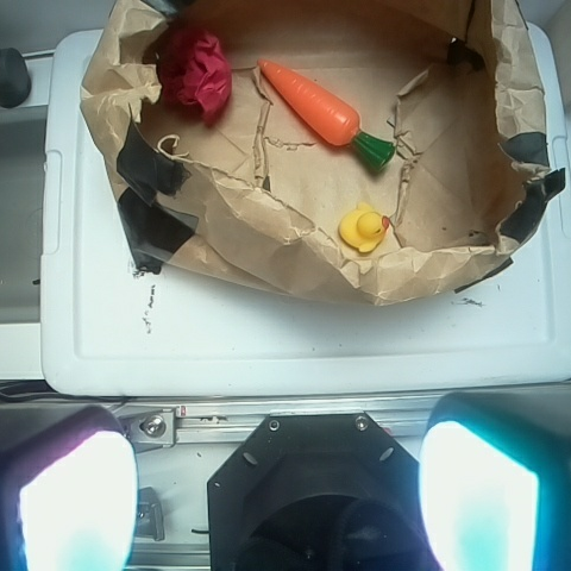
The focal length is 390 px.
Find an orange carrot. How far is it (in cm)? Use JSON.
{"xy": [314, 105], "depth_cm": 28.7}
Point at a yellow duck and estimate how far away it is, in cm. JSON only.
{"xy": [361, 228], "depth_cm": 28.2}
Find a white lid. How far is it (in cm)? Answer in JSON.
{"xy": [259, 339], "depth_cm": 29.1}
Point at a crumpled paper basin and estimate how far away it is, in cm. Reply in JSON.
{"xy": [296, 256], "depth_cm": 18.5}
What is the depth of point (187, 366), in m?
0.29
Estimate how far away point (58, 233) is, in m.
0.30
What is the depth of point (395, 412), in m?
0.28
